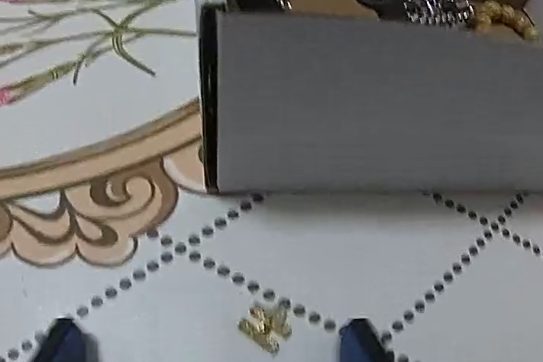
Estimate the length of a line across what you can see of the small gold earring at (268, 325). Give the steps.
Real size ~ 1.3 cm
Edges: (249, 310), (286, 339)
Size in pixels = sqrt((286 - 249)**2 + (339 - 310)**2) = 47 px
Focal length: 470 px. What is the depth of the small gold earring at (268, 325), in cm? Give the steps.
Distance from the camera = focal length * real size / size in pixels = 470 * 1.3 / 47 = 13.0 cm
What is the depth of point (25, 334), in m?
0.125
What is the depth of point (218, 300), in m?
0.130
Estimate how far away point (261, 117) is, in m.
0.113
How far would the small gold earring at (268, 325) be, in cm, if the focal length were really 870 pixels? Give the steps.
Distance from the camera = focal length * real size / size in pixels = 870 * 1.3 / 47 = 24.1 cm
